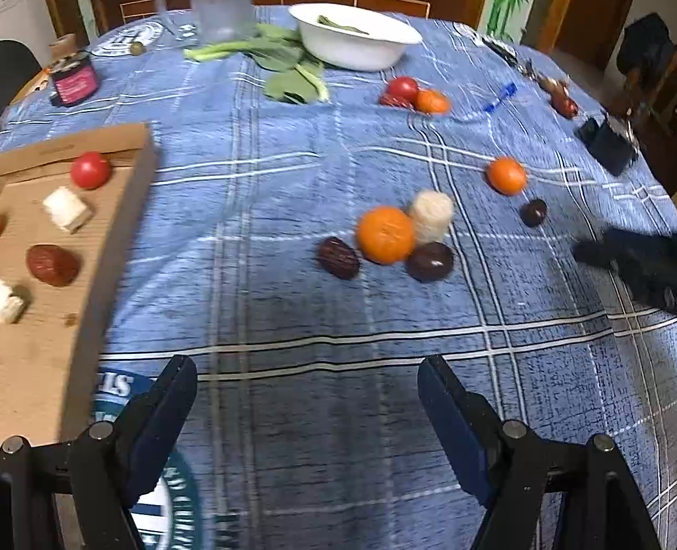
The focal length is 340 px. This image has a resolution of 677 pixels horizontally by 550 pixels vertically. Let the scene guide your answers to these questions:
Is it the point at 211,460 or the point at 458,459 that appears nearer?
the point at 458,459

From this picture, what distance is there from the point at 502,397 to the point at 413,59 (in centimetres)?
39.7

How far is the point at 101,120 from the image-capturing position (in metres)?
0.264

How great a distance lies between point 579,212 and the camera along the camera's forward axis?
259 millimetres

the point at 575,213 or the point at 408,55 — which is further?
the point at 408,55

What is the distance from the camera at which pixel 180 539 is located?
4.51 inches

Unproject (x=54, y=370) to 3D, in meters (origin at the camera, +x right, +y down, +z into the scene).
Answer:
(-0.164, 0.058, 0.143)

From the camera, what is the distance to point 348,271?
193mm

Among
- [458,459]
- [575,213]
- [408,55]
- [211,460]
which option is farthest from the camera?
[408,55]

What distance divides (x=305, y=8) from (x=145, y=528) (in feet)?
1.625

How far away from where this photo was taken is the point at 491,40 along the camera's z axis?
477 millimetres

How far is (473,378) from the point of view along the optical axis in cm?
17.6

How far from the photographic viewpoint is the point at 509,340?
18.9 cm

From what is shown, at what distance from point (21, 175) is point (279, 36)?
335 millimetres

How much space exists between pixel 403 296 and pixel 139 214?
0.183 m

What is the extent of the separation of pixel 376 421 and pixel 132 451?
0.123 metres

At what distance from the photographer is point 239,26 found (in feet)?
1.076

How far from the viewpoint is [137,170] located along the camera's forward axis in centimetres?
18.9

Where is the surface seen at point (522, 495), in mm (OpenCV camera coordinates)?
(39, 45, 51)

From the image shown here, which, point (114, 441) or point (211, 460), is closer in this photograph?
point (114, 441)

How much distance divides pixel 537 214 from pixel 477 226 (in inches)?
2.17

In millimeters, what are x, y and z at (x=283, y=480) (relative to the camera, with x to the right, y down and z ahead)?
(-24, 97, 139)

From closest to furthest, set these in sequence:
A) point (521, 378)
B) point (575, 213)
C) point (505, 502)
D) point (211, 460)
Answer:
point (505, 502) < point (211, 460) < point (521, 378) < point (575, 213)
